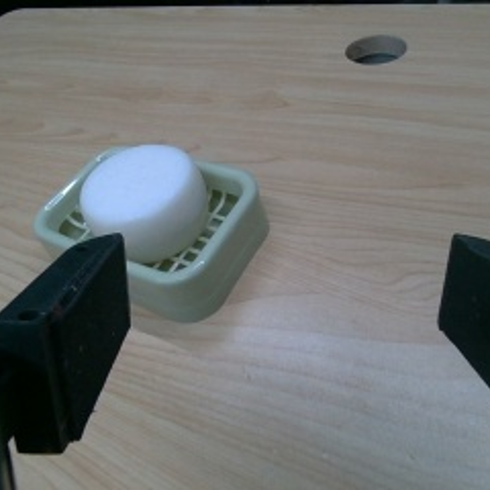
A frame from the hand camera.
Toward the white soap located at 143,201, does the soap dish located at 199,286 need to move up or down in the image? up
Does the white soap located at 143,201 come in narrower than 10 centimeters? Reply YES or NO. YES
